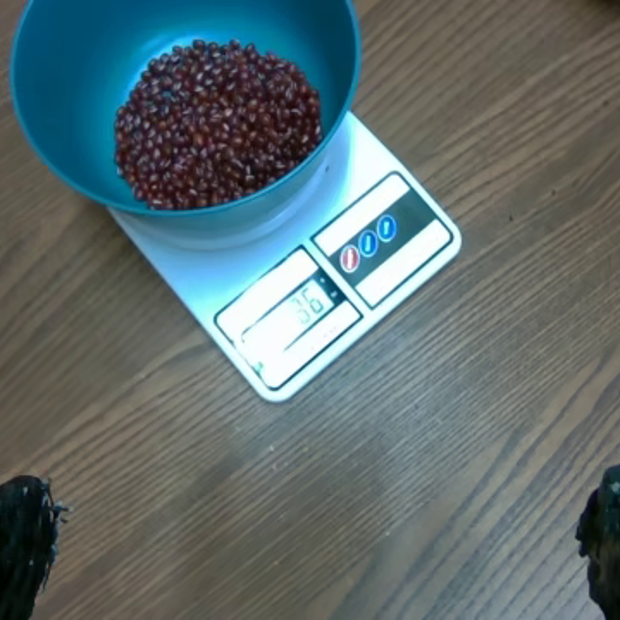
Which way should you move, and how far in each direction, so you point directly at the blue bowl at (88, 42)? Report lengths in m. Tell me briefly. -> Jog 0.131 m left and 0.071 m up.
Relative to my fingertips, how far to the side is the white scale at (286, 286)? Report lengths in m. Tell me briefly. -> Just about 0.023 m left.
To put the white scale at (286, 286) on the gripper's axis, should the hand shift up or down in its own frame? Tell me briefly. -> It's down in the gripper's frame.
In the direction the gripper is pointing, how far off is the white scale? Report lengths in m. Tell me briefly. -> About 0.227 m along the axis.
